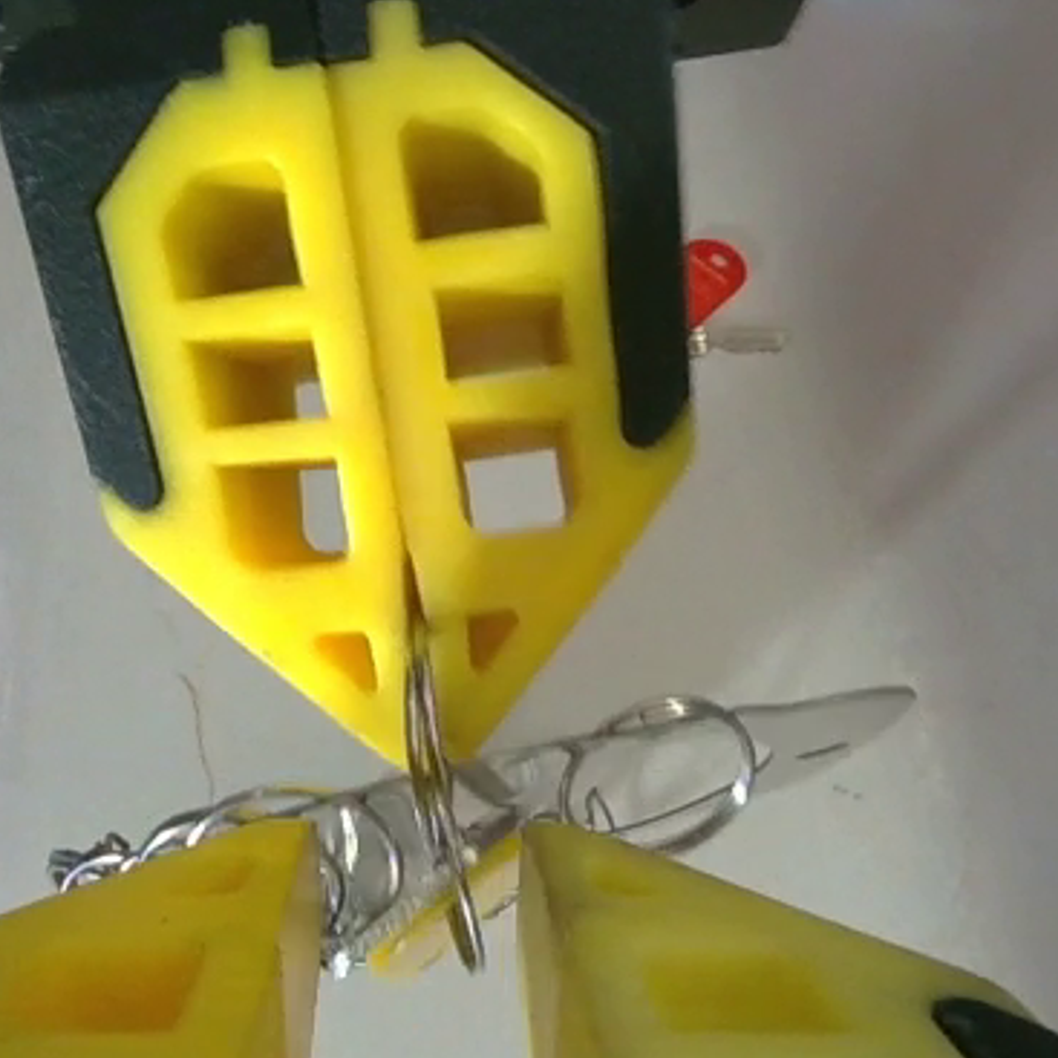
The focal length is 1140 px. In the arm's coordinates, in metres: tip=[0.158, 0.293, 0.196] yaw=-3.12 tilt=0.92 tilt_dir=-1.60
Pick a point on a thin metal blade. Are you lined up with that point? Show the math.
Thin metal blade: pixel (805, 736)
Going straight down, the gripper lands at: (370, 968)
Offset right in the image: about 0.109 m
Offset up in the image: about 0.056 m
Image right, in the arm's axes = (cos(yaw), sin(yaw)) = (cos(-3.12), sin(-3.12)) = (-1.000, -0.022)
Image up, in the arm's axes = (-sin(yaw), cos(yaw)) = (0.022, -1.000)
Move = offset right * image right + offset up * image up = 0.109 * (-1.000, -0.022) + 0.056 * (0.022, -1.000) = (-0.108, -0.058) m
Target = tip + move = (0.158, 0.293) + (-0.108, -0.058) = (0.050, 0.235) m
Distance to move = sqrt((-0.108)^2 + (-0.058)^2) = 0.123 m
Lined up (within 0.02 m)? 0.123 >= 0.02, so no
